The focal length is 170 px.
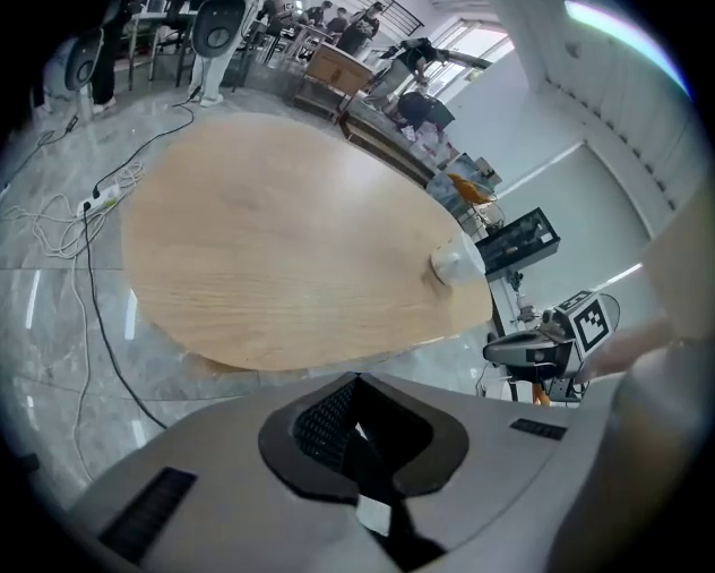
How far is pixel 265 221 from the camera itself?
19.0 cm

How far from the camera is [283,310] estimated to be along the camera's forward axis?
0.544ft

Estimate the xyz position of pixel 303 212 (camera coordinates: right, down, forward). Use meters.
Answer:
(-0.079, -0.108, 0.231)

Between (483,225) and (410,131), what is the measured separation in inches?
78.75

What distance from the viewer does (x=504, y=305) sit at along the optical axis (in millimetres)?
1877

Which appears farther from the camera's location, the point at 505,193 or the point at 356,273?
the point at 505,193

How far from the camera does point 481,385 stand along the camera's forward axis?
1.225 metres

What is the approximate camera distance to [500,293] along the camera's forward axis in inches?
75.78

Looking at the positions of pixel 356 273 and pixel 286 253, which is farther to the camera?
pixel 356 273

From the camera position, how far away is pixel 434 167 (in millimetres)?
2550

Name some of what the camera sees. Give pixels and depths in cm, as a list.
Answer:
- mug (454,265): 32.9 cm
- tabletop (278,257): 18.4 cm

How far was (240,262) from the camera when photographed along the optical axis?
0.511 feet

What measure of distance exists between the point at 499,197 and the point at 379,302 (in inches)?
121.07

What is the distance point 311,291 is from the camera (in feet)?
0.635

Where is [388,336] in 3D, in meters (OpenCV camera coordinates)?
(0.044, 0.071, 0.232)

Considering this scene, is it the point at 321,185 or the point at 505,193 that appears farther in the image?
the point at 505,193

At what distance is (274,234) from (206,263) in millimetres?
83

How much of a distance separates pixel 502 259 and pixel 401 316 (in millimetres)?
1835
